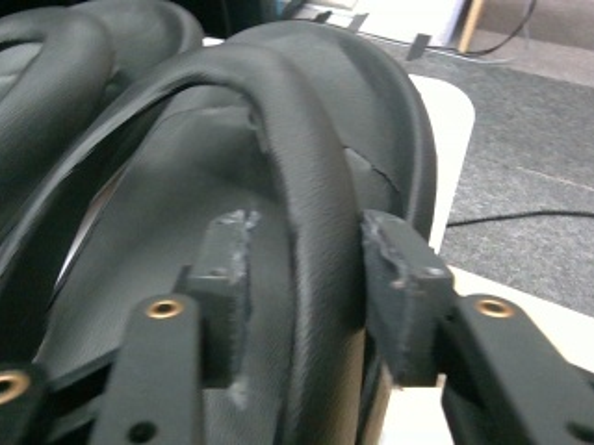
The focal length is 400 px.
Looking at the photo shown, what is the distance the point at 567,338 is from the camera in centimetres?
29.3

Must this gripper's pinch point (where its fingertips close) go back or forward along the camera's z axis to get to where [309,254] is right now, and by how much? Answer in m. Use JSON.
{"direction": "back", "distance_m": 0.024}

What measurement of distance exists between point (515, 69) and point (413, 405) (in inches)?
53.63

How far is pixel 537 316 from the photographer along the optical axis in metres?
0.30

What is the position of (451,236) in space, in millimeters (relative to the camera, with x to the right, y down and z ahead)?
(390, 35, 1048)

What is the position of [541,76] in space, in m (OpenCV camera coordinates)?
(0.760, -0.456, 1.304)

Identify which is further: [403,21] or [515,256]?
[403,21]

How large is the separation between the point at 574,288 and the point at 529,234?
0.15 m

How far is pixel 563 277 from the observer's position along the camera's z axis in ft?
3.21

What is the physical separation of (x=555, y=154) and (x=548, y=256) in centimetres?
32.6

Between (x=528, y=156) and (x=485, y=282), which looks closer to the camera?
(x=485, y=282)

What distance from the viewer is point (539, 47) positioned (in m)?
1.37

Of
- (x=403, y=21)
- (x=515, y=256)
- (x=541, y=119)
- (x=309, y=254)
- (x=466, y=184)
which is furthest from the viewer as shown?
(x=403, y=21)

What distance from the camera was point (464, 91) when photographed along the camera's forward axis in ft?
4.24

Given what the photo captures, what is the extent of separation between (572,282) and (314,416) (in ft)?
3.59

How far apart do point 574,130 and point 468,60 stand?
0.39 m

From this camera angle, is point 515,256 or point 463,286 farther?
point 515,256

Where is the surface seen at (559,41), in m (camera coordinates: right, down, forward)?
(0.863, -0.598, 1.378)

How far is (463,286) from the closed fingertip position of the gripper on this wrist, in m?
0.24

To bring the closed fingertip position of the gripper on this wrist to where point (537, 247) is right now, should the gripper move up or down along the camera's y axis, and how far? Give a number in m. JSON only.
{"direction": "down", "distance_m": 0.055}

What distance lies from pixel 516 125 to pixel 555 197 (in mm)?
257

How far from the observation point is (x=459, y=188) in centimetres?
112.0

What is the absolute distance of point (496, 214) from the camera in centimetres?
107.3

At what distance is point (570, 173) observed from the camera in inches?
44.11

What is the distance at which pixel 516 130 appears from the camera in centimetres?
120.5

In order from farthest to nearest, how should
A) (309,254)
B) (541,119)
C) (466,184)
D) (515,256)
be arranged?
(541,119) → (466,184) → (515,256) → (309,254)

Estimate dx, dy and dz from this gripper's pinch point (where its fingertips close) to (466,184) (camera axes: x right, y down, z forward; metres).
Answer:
(0.456, -0.110, 1.010)
